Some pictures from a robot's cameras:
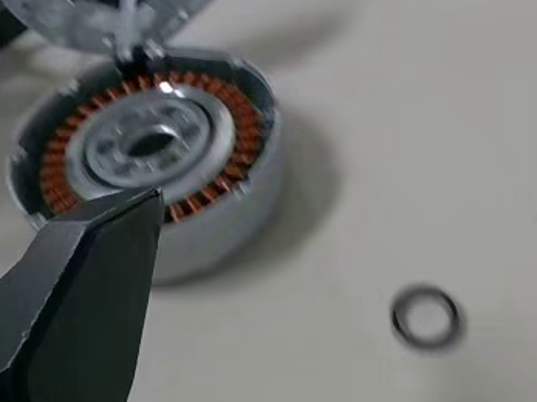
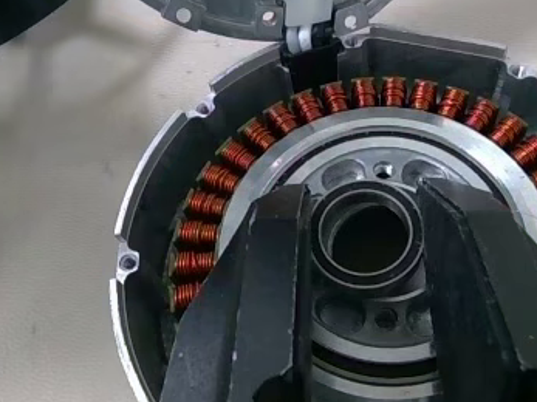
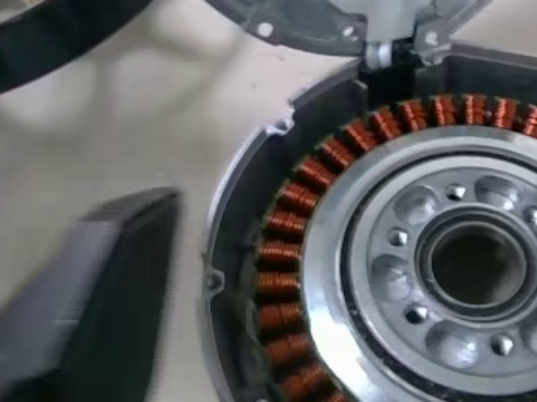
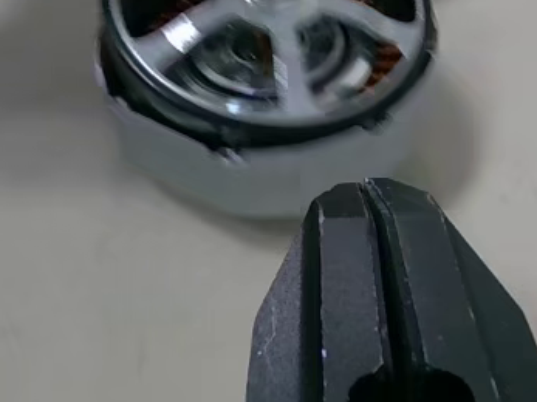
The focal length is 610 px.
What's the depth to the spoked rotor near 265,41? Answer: 141 millimetres
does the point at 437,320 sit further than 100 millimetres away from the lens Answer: No
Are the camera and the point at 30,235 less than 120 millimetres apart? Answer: No
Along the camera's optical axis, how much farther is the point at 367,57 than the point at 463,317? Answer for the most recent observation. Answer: 76 millimetres
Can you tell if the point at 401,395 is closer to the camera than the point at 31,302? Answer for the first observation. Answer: No
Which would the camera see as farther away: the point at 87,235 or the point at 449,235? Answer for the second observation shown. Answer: The point at 87,235
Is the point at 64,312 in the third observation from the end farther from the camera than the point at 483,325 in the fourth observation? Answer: Yes
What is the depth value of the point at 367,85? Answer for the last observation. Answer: 139 millimetres
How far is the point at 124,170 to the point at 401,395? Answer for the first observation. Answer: 108 millimetres
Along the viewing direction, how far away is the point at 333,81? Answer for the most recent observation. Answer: 139 millimetres
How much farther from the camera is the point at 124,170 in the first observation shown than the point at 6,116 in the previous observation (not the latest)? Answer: 34 millimetres
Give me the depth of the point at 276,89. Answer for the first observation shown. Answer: 246 millimetres
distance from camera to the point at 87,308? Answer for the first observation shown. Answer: 75 millimetres
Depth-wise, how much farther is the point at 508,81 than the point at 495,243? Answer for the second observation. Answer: 39 millimetres
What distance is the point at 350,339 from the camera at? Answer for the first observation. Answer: 175 millimetres
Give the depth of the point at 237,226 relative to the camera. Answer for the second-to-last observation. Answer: 112 millimetres
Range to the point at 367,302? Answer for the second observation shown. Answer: 96 millimetres
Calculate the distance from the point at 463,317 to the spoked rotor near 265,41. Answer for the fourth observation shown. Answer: 92 millimetres
